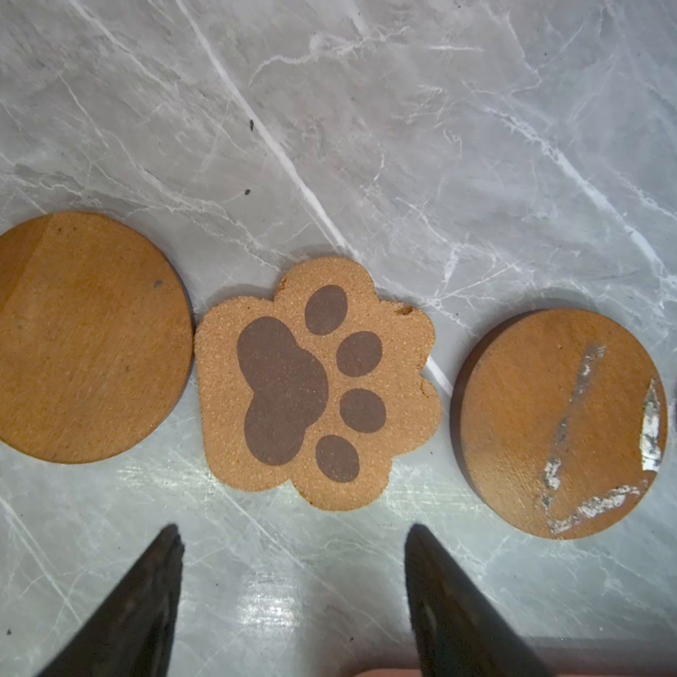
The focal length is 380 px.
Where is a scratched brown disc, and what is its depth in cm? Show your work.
Position in the image: (562, 398)
Opposite edges: (457, 424), (666, 424)
Size in pixels = 666 − 457 = 209 px
Real size ≈ 10.9 cm
Depth = focal length × real size ÷ size in pixels = 380 × 10.9 ÷ 209 = 19.8 cm
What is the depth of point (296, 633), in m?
0.197
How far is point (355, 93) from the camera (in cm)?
19.4
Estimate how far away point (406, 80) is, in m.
0.195
